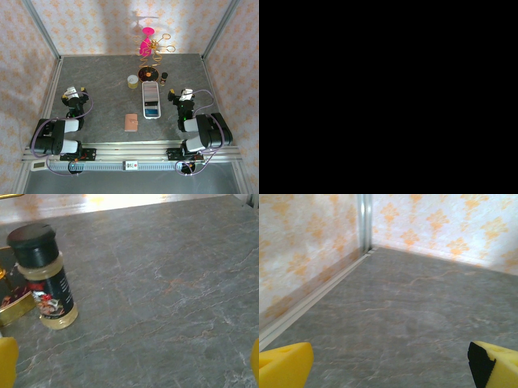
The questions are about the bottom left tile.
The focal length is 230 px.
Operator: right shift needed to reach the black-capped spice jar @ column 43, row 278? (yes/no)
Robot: no
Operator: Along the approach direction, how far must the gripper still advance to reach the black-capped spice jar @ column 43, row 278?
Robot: Around 11.0 centimetres forward.
